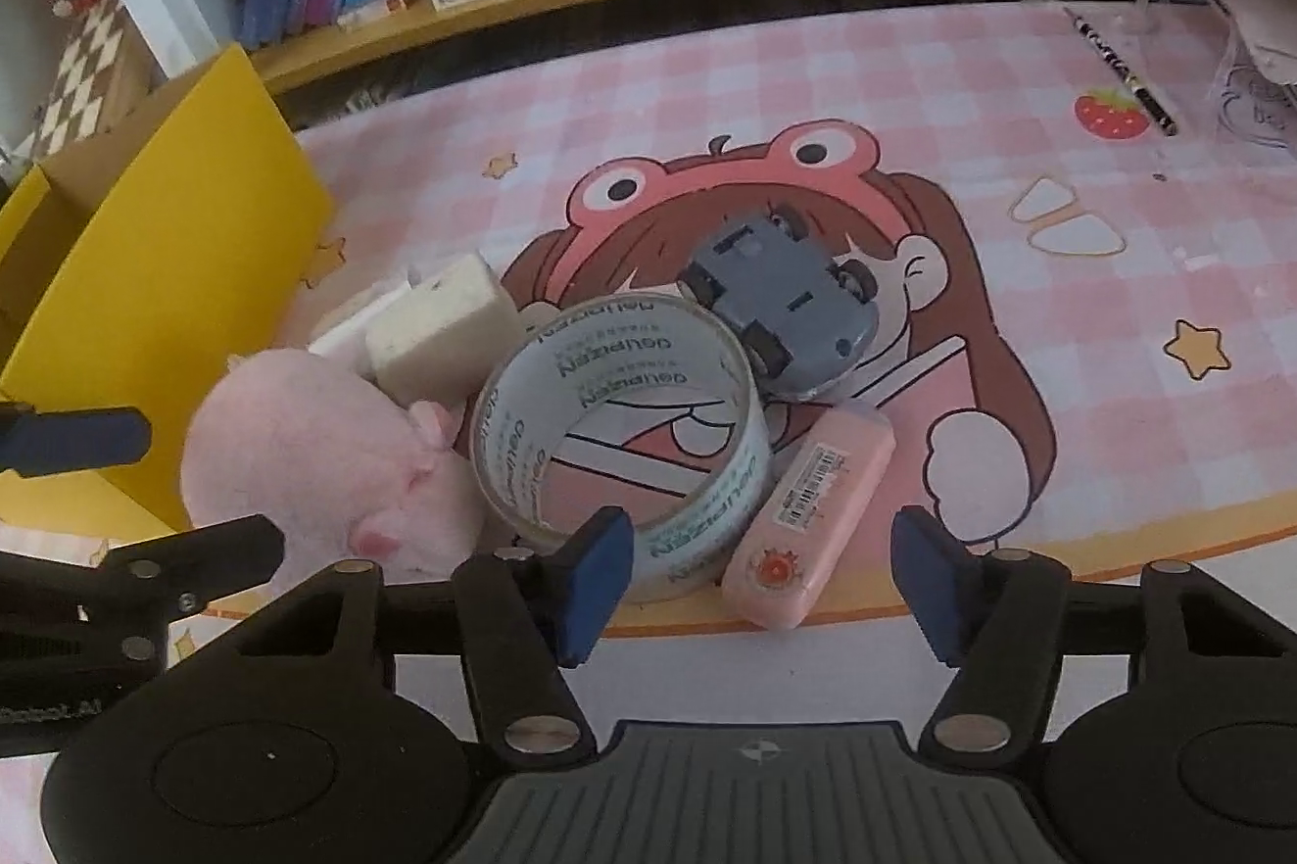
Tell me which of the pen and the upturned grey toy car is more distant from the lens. The pen is further.
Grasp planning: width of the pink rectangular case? It's about 25 mm across.
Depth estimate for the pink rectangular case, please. It's roughly 194 mm from the lens.
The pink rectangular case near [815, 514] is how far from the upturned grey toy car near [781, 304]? Looks like 61 mm.
